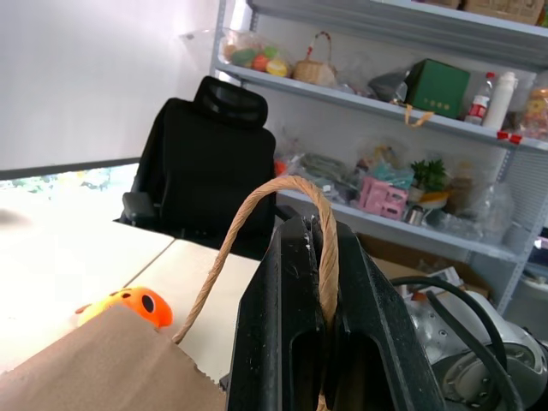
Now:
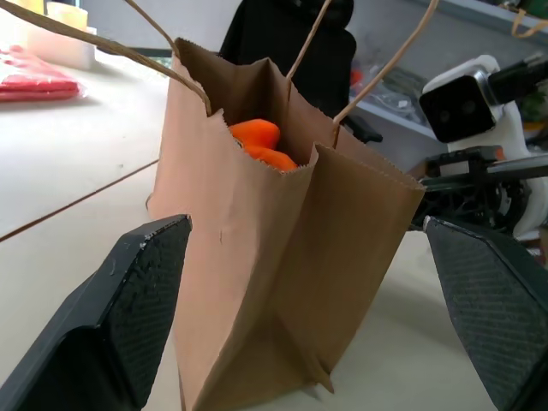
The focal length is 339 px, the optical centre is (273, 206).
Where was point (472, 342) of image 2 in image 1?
on the gripper
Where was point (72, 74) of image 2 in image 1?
out of view
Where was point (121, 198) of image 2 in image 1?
out of view
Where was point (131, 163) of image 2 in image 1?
[17, 359]
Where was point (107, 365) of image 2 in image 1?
on the gripper
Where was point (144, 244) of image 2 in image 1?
on the gripper
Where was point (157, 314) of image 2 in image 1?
on the gripper
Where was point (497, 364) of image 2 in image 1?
on the gripper
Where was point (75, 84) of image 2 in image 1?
out of view
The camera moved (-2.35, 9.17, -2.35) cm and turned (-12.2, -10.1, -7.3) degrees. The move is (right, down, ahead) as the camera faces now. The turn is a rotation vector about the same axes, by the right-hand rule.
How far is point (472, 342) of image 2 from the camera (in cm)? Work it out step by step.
Match in image 1: it moves with the camera, so can't triangulate
Depth ≈ 7.8 cm
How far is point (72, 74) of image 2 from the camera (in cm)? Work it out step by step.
Match in image 1: out of view, so can't triangulate
Depth ≈ 55.4 cm
